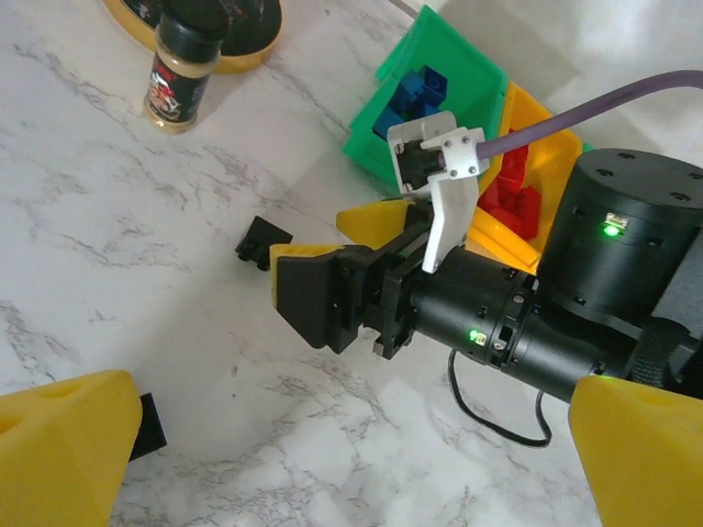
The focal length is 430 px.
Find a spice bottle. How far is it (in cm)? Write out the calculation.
Location: (191, 30)
Opposite edges: (154, 55), (211, 71)
Span in the image = √((211 − 154)² + (71 − 55)²) = 59 px
True span ≈ 3.6 cm
Depth = focal length × true span ÷ span in the image = 430 × 3.6 ÷ 59 = 26.2 cm
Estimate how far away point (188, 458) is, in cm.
26.7
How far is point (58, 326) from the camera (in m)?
0.257
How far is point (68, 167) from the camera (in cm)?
29.0
